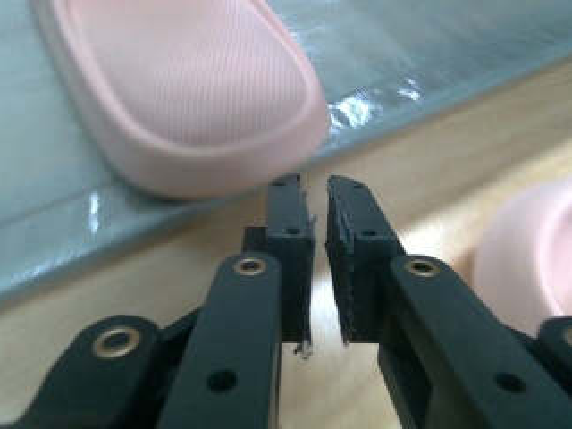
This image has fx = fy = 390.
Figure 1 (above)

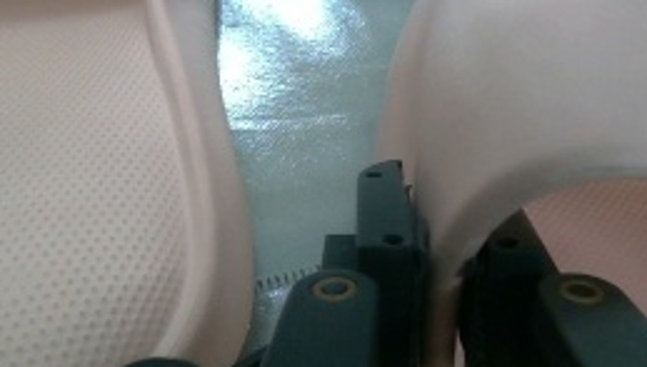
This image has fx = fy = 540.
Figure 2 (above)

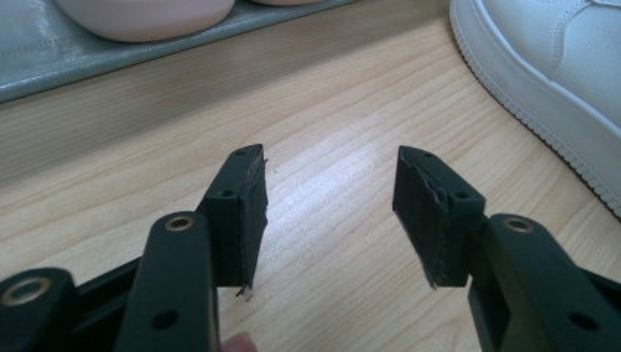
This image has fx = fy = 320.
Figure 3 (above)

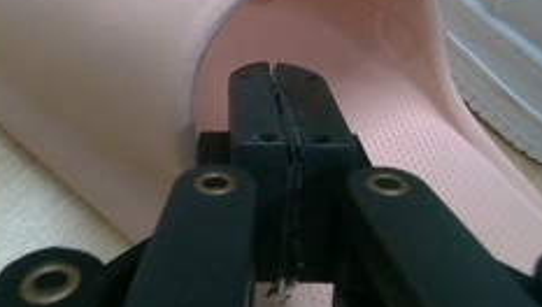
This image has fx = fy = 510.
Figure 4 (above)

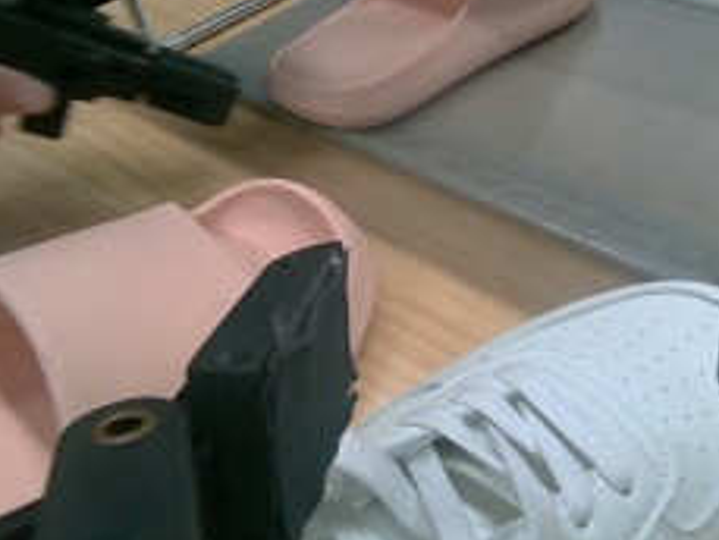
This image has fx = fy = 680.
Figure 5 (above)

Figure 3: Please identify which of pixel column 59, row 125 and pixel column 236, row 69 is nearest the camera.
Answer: Pixel column 59, row 125 is nearer.
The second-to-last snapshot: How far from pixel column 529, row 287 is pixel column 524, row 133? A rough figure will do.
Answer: Around 6 inches.
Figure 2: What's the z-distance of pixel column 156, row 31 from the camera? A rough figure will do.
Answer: It's roughly 6 inches from the lens.
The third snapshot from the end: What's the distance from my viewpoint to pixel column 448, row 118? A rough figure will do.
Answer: Close to 8 inches.
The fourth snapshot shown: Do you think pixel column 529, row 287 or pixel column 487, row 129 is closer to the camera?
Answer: Closer: pixel column 529, row 287
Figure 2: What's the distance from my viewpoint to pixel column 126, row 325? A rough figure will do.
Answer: 4 inches.
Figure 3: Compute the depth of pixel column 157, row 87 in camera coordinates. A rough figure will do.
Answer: Estimated at 7 inches.
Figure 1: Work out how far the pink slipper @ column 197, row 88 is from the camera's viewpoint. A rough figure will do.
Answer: 5 inches, roughly.
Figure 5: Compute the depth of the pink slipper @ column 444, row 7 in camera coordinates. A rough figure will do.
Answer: 17 inches, roughly.
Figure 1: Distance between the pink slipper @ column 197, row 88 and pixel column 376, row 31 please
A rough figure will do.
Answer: Close to 5 inches.
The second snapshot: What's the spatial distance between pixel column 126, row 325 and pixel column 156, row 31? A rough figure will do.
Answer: That's roughly 3 inches.
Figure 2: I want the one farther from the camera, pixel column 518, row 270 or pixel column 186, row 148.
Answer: Looks like pixel column 186, row 148.
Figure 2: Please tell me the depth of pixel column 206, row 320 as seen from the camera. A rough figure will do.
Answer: 4 inches or so.
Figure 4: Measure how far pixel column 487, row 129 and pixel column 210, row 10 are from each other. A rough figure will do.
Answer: I'd say 6 inches.
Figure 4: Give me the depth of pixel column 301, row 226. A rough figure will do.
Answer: 3 inches, roughly.
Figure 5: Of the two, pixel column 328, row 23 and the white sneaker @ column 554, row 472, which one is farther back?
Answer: Pixel column 328, row 23.
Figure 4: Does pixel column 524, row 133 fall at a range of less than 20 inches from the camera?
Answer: yes
